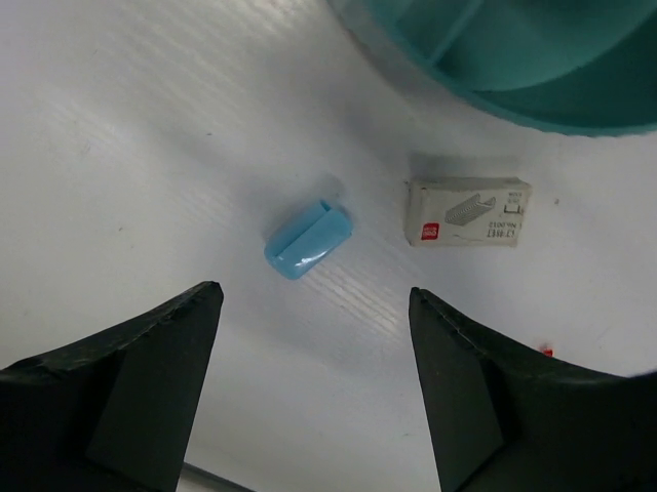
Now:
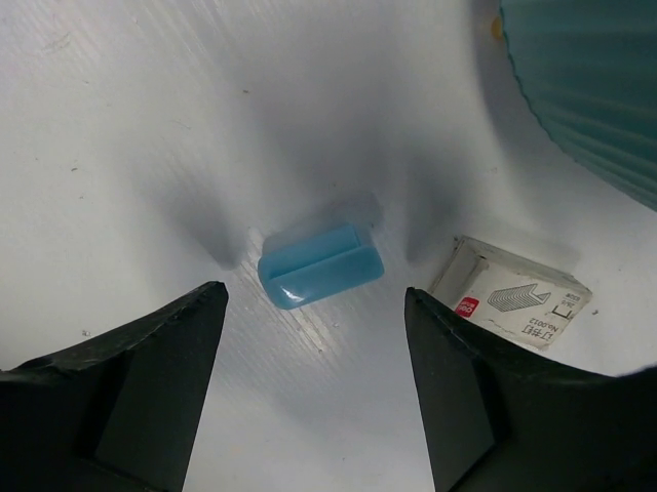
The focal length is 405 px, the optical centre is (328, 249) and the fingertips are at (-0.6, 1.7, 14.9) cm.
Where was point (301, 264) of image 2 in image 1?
[293, 238]
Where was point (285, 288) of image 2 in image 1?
[288, 261]
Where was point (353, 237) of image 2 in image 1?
[321, 208]
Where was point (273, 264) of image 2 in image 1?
[274, 245]
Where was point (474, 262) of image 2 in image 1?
[420, 194]
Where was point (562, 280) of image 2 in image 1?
[500, 184]
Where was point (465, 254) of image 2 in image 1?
[416, 191]
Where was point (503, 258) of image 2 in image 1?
[445, 184]
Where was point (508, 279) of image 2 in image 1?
[453, 198]
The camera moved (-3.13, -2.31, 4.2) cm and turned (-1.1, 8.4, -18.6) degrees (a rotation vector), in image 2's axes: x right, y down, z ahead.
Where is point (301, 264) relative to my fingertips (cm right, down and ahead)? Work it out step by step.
Same point in image 1: (293, 238)
Lens distortion: small
With the camera's turn undone = (293, 238) rotated by (1.1, -8.4, 18.6) degrees = (240, 209)
Shift in x = 240 - 301 = -61 px
Pixels from centre = 240 - 328 = -88 px
Depth = (focal length * move right - pixels from centre * move ahead) / shift = (405 * (-3.13) - (-88) * 4.2) / (-61) = (-1267.65 - (-369.6)) / (-61) = -898.05 / (-61) = 14.7 cm
Right of the camera = (x - centre x) * depth / focal length = (301 - 328) * 14.7 / 405 = -1.0 cm
Down from the camera = (y - centre y) * depth / focal length = (264 - 249) * 14.7 / 405 = 0.5 cm
Offset = (right, down, depth) - fingertips = (-1.0, 0.5, 14.7) - (-0.6, 1.7, 14.9) = (-0.4, -1.2, -0.2) cm
Between the fingers? maybe
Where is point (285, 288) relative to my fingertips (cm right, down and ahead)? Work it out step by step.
Same point in image 1: (288, 261)
Lens distortion: small
With the camera's turn undone = (288, 261) rotated by (1.1, -8.4, 18.6) degrees = (227, 230)
Shift in x = 227 - 285 = -58 px
Pixels from centre = 227 - 328 = -101 px
Depth = (focal length * move right - pixels from centre * move ahead) / shift = (405 * (-3.13) - (-101) * 4.2) / (-58) = (-1267.65 - (-424.2)) / (-58) = -843.45 / (-58) = 14.5 cm
Right of the camera = (x - centre x) * depth / focal length = (285 - 328) * 14.5 / 405 = -1.5 cm
Down from the camera = (y - centre y) * depth / focal length = (288 - 249) * 14.5 / 405 = 1.4 cm
Offset = (right, down, depth) - fingertips = (-1.5, 1.4, 14.5) - (-0.6, 1.7, 14.9) = (-0.9, -0.3, -0.4) cm
Between the fingers? yes
